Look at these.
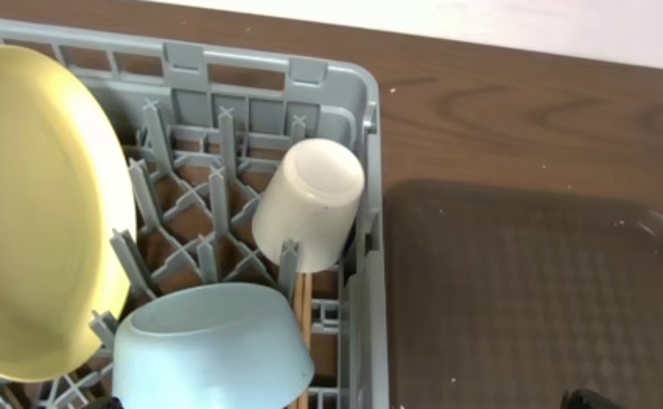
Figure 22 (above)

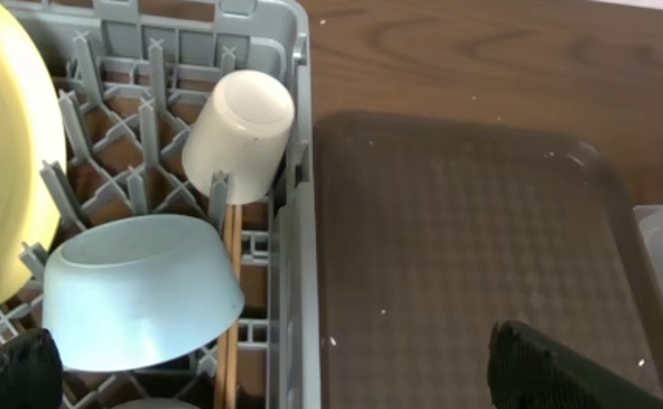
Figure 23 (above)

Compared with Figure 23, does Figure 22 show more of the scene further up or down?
Up
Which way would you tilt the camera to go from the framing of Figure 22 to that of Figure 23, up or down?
Down
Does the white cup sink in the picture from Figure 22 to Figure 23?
No
